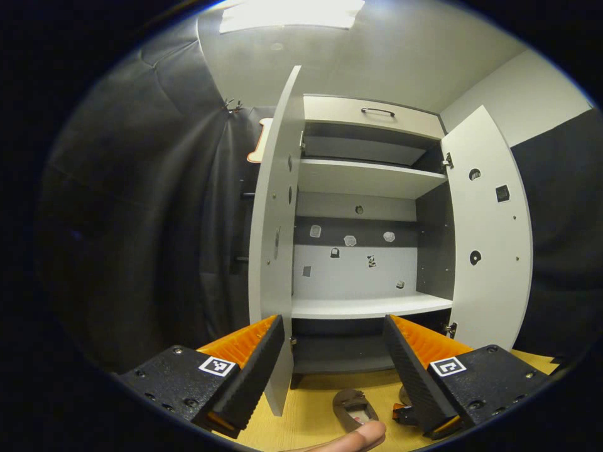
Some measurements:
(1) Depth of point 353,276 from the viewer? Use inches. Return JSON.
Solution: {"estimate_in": 28.5}
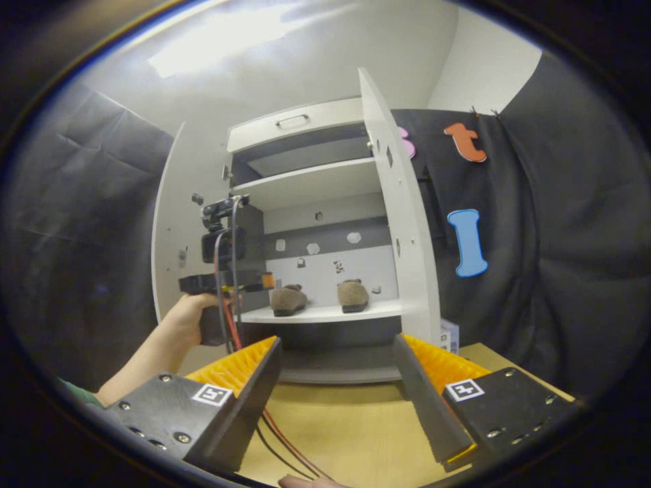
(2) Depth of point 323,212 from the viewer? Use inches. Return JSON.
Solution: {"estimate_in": 34.0}
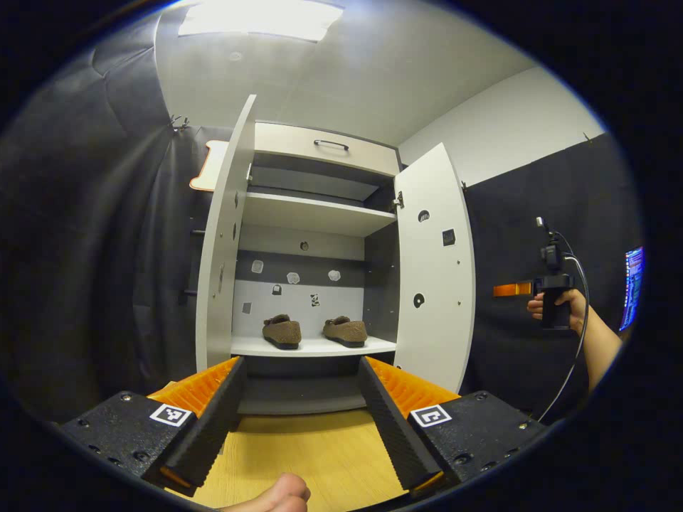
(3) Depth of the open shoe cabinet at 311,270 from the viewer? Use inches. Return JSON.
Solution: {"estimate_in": 32.9}
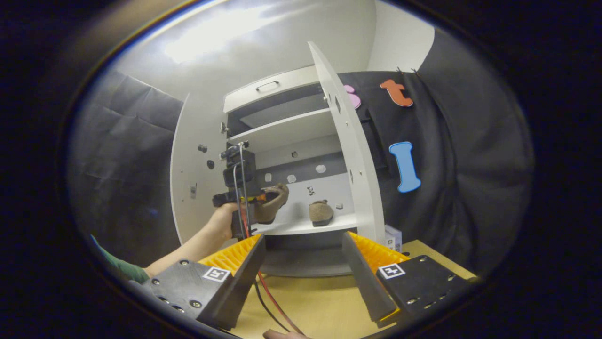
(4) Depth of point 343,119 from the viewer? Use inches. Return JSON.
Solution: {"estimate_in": 11.4}
